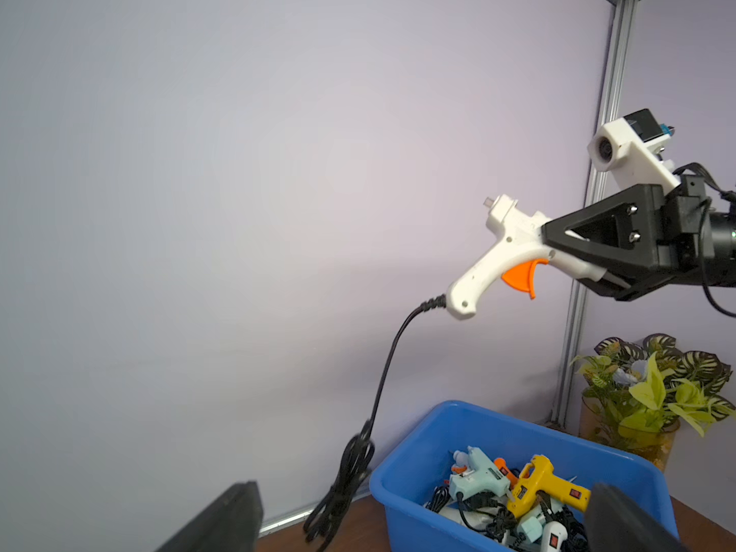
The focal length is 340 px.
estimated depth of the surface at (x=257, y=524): 0.093 m
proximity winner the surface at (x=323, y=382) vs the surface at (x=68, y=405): the surface at (x=68, y=405)
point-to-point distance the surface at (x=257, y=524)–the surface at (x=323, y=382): 0.503 m
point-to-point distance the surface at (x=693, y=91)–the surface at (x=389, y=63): 0.552 m
